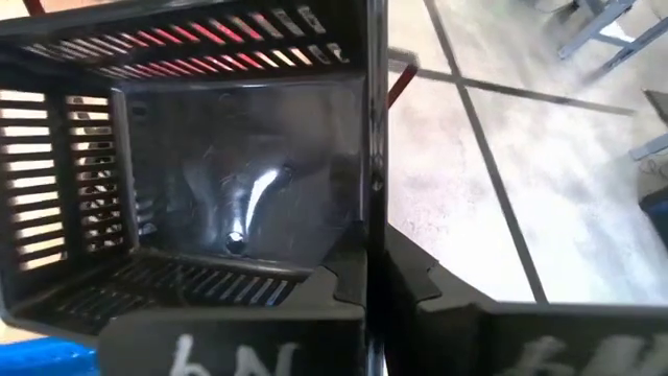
From the camera's point of view, is pixel x=205, y=191 more than 0.09 m away? Reply YES or NO.
YES.

For this image, determine the depth of pixel x=624, y=290. Answer in m. Tell me briefly.
About 1.542 m from the camera.

Pixel x=542, y=150 is how far from pixel x=205, y=191 in m? Tell me briefly.
2.028 m or so.

Give me the depth of pixel x=542, y=150. Answer in m. Tell me briefly.
Depth: 1.816 m.

Please tell me the depth of pixel x=75, y=123 as seen from the camera. Answer in m. Tell me briefly.
Estimated at 0.205 m.

Give the depth of pixel x=120, y=77 relative to the camera. Answer in m. Tell me briefly.
Roughly 0.206 m.

How much distance separates the camera from pixel x=347, y=162 in m? Tell me briefly.
0.182 m or so.

Work out how far pixel x=69, y=81 is from pixel x=75, y=123. Answer in m. Tell me briefly.
Just about 0.025 m.

